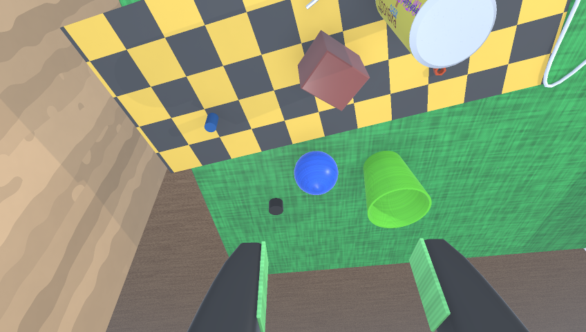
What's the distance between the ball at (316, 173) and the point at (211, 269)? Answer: The distance is about 2087 mm.
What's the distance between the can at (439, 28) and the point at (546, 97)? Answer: The distance is about 308 mm.
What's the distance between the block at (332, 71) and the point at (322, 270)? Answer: The distance is about 2230 mm.
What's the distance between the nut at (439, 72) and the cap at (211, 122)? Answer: The distance is about 303 mm.
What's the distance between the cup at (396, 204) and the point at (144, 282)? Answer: The distance is about 2433 mm.
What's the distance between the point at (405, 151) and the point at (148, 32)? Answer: The distance is about 391 mm.
